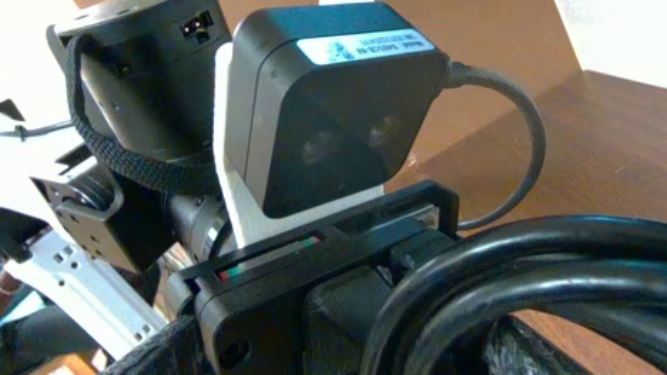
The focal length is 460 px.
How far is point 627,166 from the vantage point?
0.639 meters

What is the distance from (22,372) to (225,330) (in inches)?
76.91

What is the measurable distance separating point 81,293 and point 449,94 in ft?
2.603

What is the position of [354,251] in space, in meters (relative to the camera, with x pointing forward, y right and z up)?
(0.130, 0.006, -0.018)

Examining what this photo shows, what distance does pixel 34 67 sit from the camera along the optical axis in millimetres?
2525

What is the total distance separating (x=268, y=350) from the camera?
120 millimetres

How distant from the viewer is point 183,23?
15.7 cm

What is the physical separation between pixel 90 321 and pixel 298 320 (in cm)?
39.4

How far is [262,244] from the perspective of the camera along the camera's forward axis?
135mm

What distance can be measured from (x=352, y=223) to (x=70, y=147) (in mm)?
200

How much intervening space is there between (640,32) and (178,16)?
824 mm

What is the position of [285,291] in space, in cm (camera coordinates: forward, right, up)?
(11.6, -1.2, -2.6)

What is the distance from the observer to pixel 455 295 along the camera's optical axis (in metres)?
0.083

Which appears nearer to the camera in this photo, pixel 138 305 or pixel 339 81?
pixel 339 81

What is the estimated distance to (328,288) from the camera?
0.118 metres

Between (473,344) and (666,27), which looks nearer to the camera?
(473,344)

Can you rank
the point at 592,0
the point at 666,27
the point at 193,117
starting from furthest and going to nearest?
1. the point at 592,0
2. the point at 666,27
3. the point at 193,117

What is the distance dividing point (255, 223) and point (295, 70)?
61mm

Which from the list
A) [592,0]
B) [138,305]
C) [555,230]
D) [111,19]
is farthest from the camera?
[592,0]

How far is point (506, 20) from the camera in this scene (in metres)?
0.943

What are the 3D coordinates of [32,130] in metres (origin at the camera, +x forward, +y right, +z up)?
(0.313, -0.200, 0.038)

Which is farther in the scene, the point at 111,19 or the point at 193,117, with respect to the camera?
the point at 193,117

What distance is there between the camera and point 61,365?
5.587 feet
